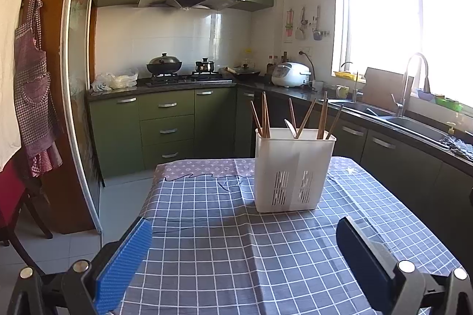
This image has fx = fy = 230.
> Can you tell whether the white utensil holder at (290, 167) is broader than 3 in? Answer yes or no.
yes
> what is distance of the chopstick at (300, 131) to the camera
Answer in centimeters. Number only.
40.1
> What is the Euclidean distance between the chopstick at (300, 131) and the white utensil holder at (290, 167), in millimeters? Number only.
69
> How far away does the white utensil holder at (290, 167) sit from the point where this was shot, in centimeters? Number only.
39.6
